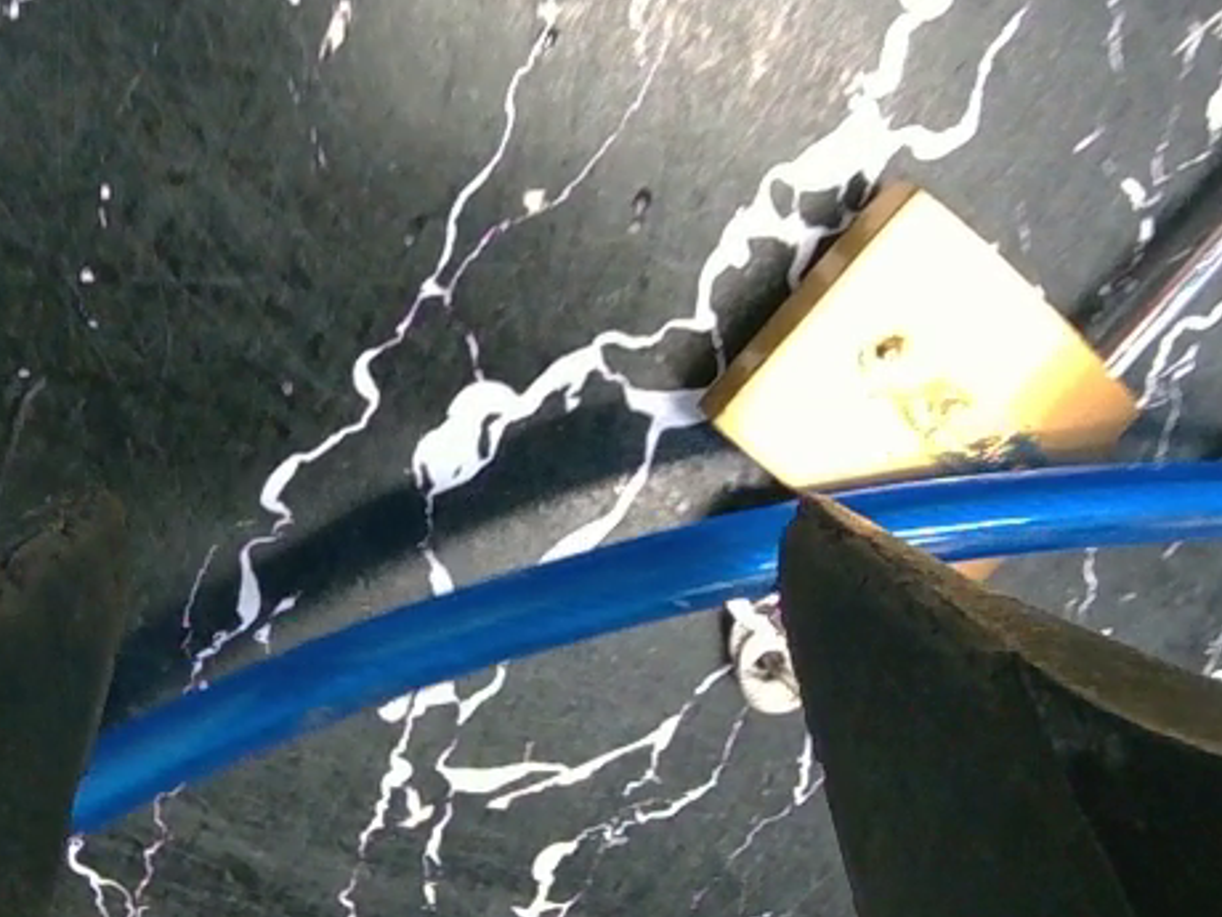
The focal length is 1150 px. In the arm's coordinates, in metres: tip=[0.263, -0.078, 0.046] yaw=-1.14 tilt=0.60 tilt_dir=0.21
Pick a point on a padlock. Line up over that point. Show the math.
Padlock: pixel (915, 373)
Spot straight below the gripper: (422, 433)
Error right in the image ~ 0.073 m
Error up in the image ~ 0.010 m
Image right, in the arm's axes = (cos(yaw), sin(yaw)) = (cos(-1.14), sin(-1.14)) = (0.418, -0.909)
Image up, in the arm's axes = (-sin(yaw), cos(yaw)) = (0.909, 0.418)
Move = error right * image right + error up * image up = 0.073 * (0.418, -0.909) + 0.010 * (0.909, 0.418) = (0.040, -0.062) m
New position = tip + move = (0.263, -0.078) + (0.040, -0.062) = (0.303, -0.140) m
Length of the move = sqrt(0.040**2 + (-0.062)**2) = 0.074 m
Lined up before the move (within 0.02 m)? 0.074 >= 0.02, so no
